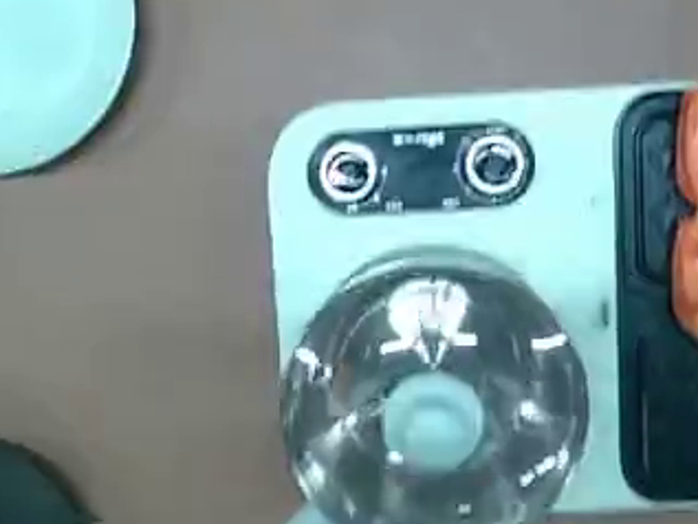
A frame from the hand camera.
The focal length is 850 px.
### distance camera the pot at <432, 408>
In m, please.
0.401 m

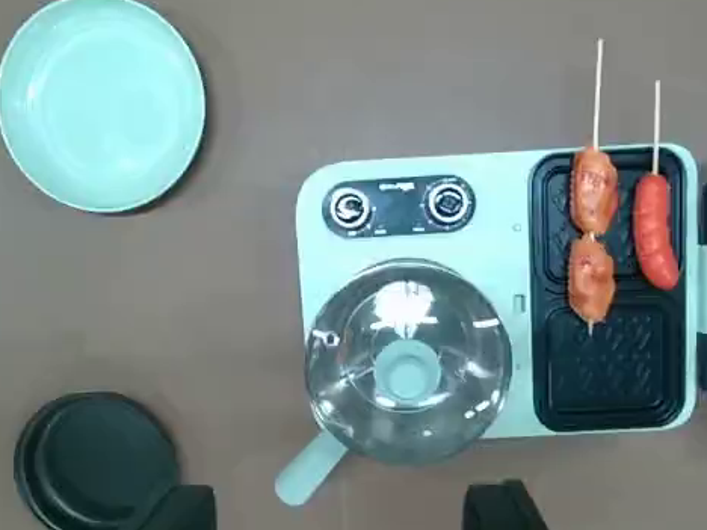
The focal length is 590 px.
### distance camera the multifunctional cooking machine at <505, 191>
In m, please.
0.511 m

